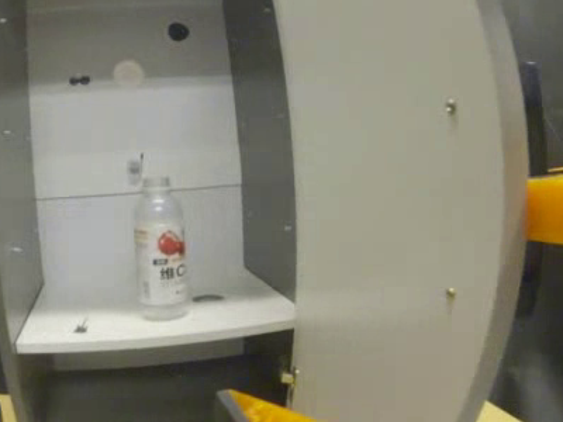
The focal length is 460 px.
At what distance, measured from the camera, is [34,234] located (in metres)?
0.657

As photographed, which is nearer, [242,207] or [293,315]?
[293,315]

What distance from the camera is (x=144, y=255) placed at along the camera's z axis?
552 millimetres

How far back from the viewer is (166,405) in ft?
2.315

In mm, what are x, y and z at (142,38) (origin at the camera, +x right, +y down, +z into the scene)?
(-232, -352, 724)

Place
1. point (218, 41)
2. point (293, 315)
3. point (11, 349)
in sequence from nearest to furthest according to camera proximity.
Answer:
1. point (11, 349)
2. point (293, 315)
3. point (218, 41)

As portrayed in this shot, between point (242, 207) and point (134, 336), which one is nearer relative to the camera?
point (134, 336)

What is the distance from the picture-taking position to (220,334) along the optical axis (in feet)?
1.852

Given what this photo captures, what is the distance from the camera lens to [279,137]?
624 millimetres

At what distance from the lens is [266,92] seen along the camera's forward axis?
64.7 centimetres

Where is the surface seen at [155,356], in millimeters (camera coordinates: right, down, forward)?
(-228, 333, 830)

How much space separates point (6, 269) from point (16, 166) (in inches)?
7.26

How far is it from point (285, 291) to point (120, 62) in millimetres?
519

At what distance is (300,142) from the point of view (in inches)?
21.67

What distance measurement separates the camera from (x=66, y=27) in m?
0.665

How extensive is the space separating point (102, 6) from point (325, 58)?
19.25 inches

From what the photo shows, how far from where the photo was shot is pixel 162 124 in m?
0.759

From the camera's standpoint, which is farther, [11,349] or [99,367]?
[99,367]

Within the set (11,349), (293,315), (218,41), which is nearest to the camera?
(11,349)

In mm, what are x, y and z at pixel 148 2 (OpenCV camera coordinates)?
(-219, -436, 718)

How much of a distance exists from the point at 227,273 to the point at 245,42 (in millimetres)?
461

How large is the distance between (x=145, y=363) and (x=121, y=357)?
51 millimetres

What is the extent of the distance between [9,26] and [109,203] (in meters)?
0.383
